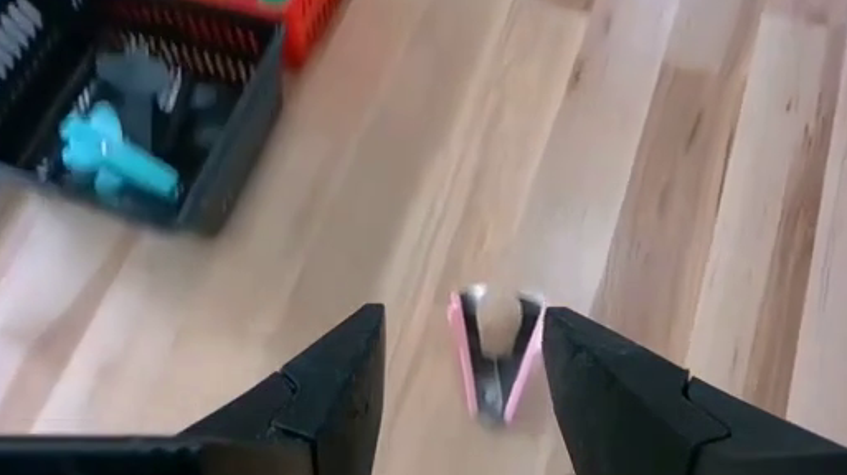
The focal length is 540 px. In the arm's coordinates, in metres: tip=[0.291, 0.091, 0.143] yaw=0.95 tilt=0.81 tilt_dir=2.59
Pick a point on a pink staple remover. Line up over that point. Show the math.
Pink staple remover: at (492, 375)
Where the gripper would land: (464, 431)
Gap right in the image ≈ 0.013 m
Gap up in the image ≈ 0.023 m
Image right, in the arm's axes = (cos(yaw), sin(yaw)) = (cos(0.95), sin(0.95)) = (0.582, 0.813)
Image up, in the arm's axes = (-sin(yaw), cos(yaw)) = (-0.813, 0.582)
Move = gap right × image right + gap up × image up = 0.013 × (0.582, 0.813) + 0.023 × (-0.813, 0.582) = (-0.011, 0.024) m
Goal = tip + move = (0.291, 0.091) + (-0.011, 0.024) = (0.280, 0.115) m
Length of the move = √((-0.011)² + 0.024²) = 0.026 m
Lined up before the move (within 0.02 m)? 0.026 ≥ 0.02, so no
